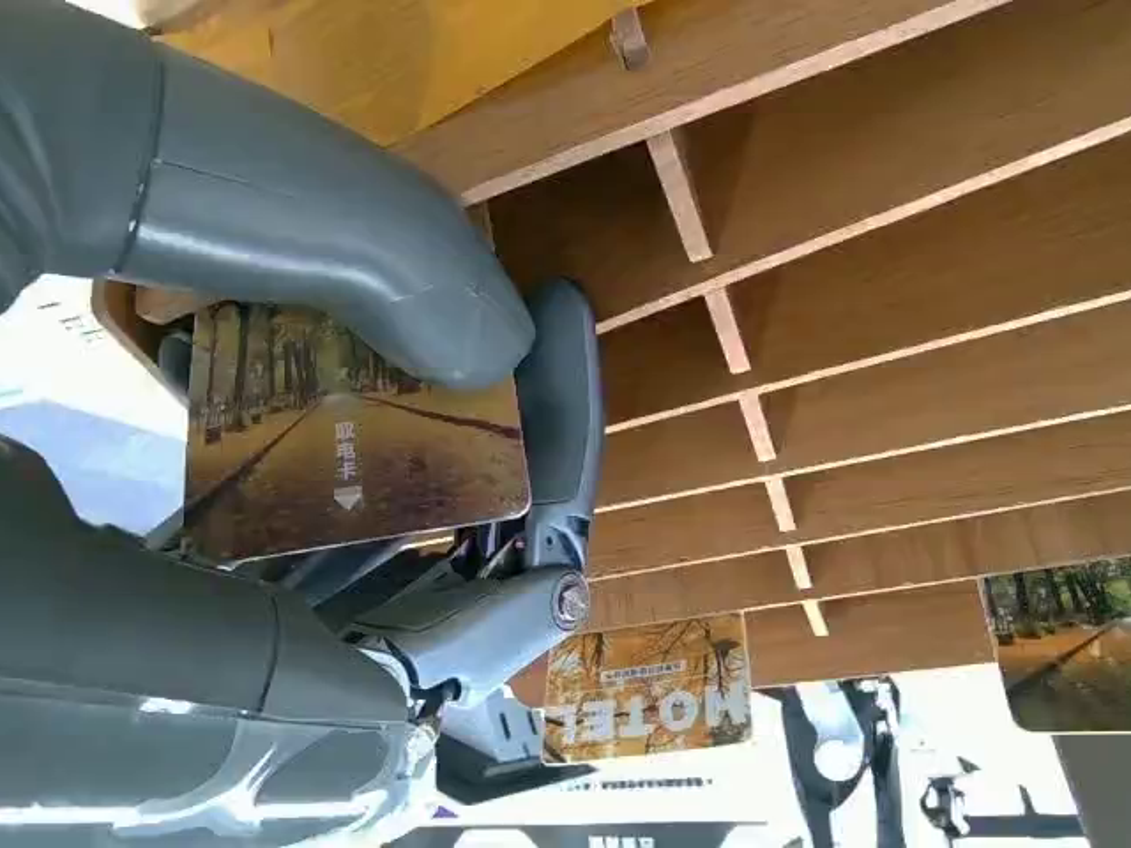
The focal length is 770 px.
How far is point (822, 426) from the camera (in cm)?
16.1
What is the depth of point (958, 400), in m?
0.150
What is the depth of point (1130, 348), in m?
0.141
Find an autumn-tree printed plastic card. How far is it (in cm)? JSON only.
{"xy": [651, 684], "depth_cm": 19.9}
